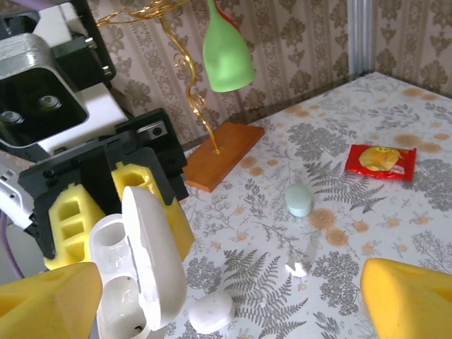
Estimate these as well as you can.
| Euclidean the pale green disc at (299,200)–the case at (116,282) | 367 mm |
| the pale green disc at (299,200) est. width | 41 mm |
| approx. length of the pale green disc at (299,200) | 58 mm |
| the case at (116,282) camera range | 109 mm |
